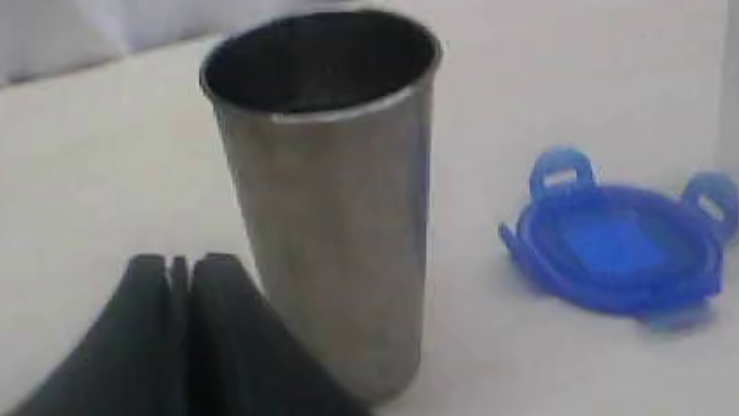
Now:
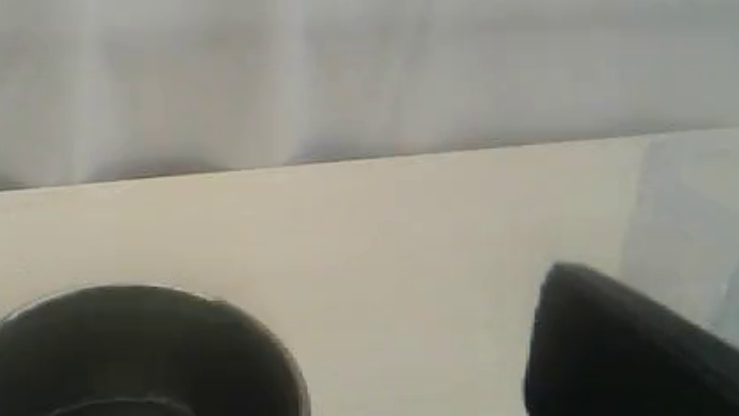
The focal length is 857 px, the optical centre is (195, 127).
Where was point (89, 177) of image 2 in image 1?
[276, 9]
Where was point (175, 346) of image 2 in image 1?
[350, 55]
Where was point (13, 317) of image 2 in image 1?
[232, 42]
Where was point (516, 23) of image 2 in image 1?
out of view
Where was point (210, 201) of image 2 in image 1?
hidden
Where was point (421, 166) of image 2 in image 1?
out of view
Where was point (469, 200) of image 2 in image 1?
out of view
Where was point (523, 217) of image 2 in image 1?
out of view
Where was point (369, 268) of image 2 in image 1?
[537, 40]
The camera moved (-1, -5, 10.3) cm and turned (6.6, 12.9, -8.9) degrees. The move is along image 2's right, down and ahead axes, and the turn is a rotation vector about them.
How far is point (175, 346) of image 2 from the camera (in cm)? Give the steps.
Same point in image 1: (350, 55)
Lens distortion: small
Corrected for the turn = (350, 55) rotated by (-6.6, -12.9, 8.9) degrees = (157, 164)
Shift in y = 164 - 346 = -182 px
Pixels from centre = 164 - 127 = 37 px
Depth = (focal length * move down - pixels from centre * move ahead) / shift = (857 * (-5) - 37 * 10.3) / (-182) = (-4285 - 381.1) / (-182) = -4666.1 / (-182) = 25.6 cm
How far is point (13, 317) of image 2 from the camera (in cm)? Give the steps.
Same point in image 1: (232, 42)
Lens distortion: small
Corrected for the turn = (232, 42) rotated by (-6.6, -12.9, 8.9) degrees = (43, 132)
Shift in y = 132 - 317 = -185 px
Pixels from centre = 132 - 127 = 5 px
Depth = (focal length * move down - pixels from centre * move ahead) / shift = (857 * (-5) - 5 * 10.3) / (-185) = (-4285 - 51.5) / (-185) = -4336.5 / (-185) = 23.4 cm
